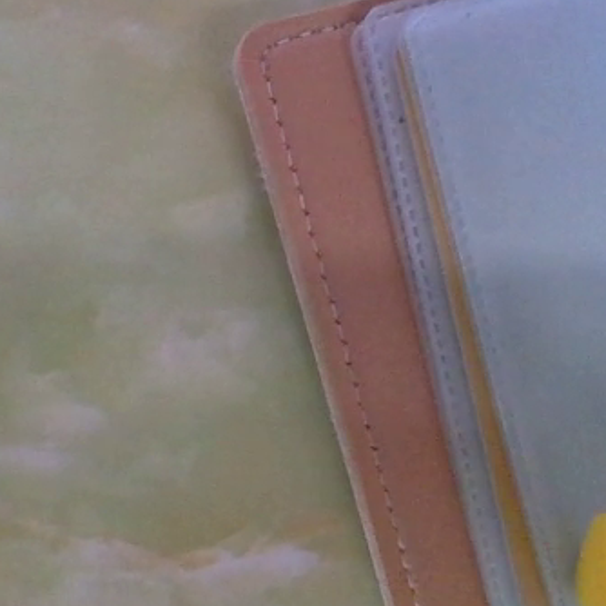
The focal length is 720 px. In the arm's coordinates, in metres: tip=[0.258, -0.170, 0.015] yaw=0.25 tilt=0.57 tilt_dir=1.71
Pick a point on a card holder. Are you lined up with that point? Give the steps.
Card holder: pixel (361, 392)
Where the gripper would land: (222, 497)
Offset right in the picture ≈ 0.019 m
Offset up in the picture ≈ 0.015 m
Picture right, in the arm's axes = (cos(yaw), sin(yaw)) = (cos(0.25), sin(0.25)) = (0.969, 0.247)
Picture up, in the arm's axes = (-sin(yaw), cos(yaw)) = (-0.247, 0.969)
Move = offset right · picture right + offset up · picture up = 0.019 · (0.969, 0.247) + 0.015 · (-0.247, 0.969) = (0.015, 0.019) m
Target = tip + move = (0.258, -0.170) + (0.015, 0.019) = (0.273, -0.151) m
Distance to move = √(0.015² + 0.019²) = 0.024 m
Lined up (within 0.02 m)? 0.024 ≥ 0.02, so no
